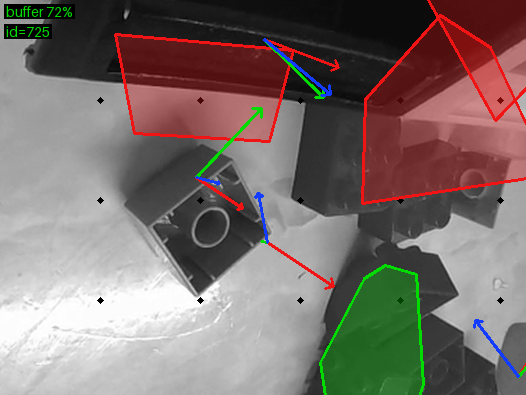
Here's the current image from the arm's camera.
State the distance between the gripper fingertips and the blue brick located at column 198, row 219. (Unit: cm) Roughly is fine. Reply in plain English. 8cm.
